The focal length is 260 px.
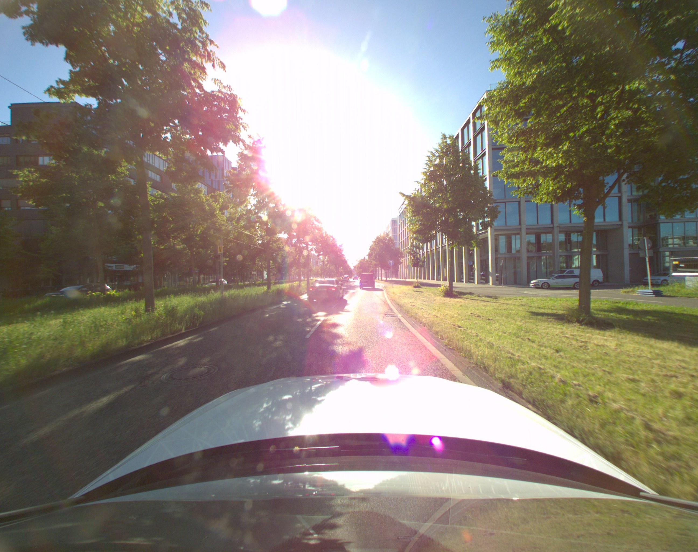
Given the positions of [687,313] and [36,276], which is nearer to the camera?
[687,313]

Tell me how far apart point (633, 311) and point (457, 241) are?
8.39m

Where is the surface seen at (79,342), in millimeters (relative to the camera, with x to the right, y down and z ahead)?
(-5023, 1234, 4784)

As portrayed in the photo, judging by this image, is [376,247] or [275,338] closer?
[275,338]

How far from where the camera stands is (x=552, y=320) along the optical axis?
718 centimetres

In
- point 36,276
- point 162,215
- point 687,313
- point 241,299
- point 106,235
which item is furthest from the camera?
point 36,276

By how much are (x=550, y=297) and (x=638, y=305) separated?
365cm

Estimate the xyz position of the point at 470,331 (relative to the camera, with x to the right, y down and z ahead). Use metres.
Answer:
(2.60, 1.24, 5.82)

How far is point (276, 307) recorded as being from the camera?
1248 centimetres

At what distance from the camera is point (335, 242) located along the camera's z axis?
47.2 metres

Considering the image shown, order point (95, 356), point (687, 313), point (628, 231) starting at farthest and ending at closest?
point (628, 231) → point (687, 313) → point (95, 356)

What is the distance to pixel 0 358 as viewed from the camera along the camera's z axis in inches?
144

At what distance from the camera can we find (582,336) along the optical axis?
17.5ft

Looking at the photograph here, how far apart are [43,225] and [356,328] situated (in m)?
57.8

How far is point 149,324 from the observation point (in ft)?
20.5

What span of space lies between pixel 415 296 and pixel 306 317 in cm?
895

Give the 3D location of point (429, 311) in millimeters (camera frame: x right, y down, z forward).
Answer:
(2635, 1286, 9141)

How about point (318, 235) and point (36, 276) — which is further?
point (36, 276)

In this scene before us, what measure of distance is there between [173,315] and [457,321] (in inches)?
304

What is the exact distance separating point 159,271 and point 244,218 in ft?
114

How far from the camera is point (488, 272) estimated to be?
4139cm

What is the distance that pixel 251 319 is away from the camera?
9.23m

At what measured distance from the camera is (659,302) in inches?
425
